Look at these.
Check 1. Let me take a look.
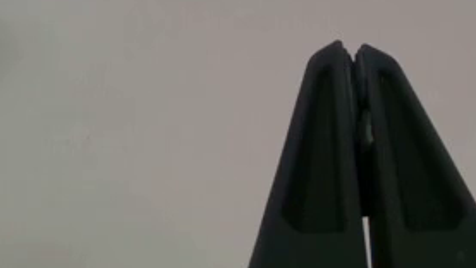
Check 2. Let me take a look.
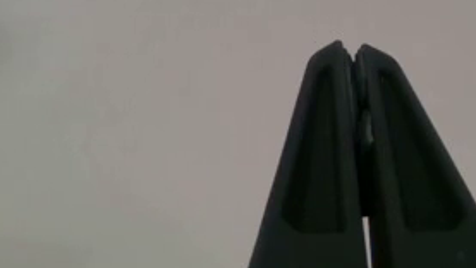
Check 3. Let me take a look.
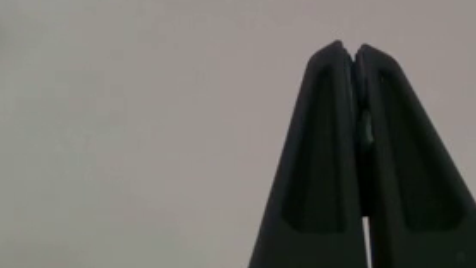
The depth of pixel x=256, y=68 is 16.7 inches.
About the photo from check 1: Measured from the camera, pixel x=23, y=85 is 16.2 inches away.
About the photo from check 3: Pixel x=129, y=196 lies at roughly 13.4 inches from the camera.
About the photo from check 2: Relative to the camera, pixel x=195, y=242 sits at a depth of 12.6 inches.
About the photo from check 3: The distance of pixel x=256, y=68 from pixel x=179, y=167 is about 4.3 inches.
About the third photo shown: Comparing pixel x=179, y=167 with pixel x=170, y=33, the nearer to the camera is pixel x=179, y=167.
